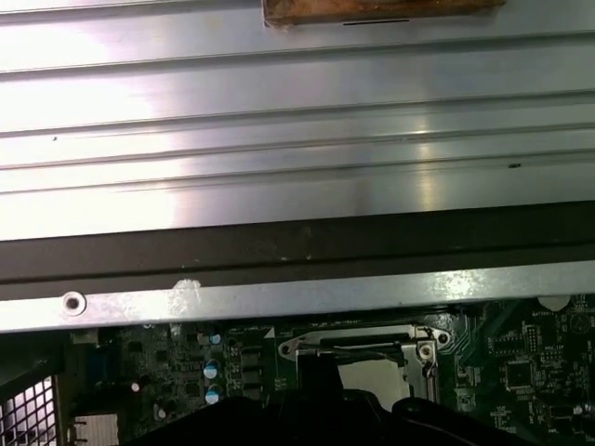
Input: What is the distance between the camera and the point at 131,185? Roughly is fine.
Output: Approx. 249 millimetres.
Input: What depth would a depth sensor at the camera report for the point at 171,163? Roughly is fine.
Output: Approx. 248 millimetres.
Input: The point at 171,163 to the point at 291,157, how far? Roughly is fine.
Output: Approx. 81 millimetres.
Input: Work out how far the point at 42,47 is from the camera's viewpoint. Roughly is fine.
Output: Approx. 242 millimetres.
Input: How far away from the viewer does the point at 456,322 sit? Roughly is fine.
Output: Approx. 220 millimetres.
